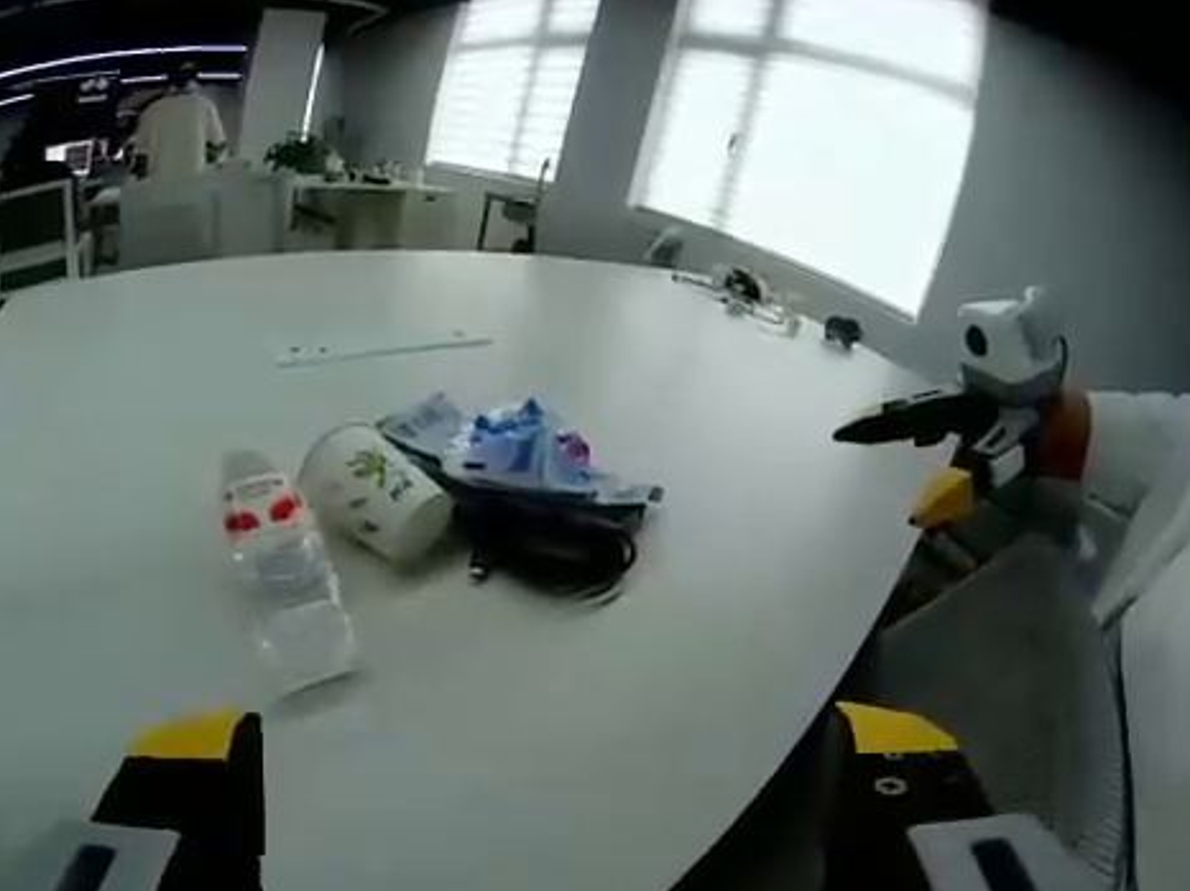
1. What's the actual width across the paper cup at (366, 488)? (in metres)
It measures about 0.060 metres.
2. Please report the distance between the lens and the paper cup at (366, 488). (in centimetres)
Maybe 30.5 centimetres.
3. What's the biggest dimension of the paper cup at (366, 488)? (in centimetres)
I'd guess 9.6 centimetres.
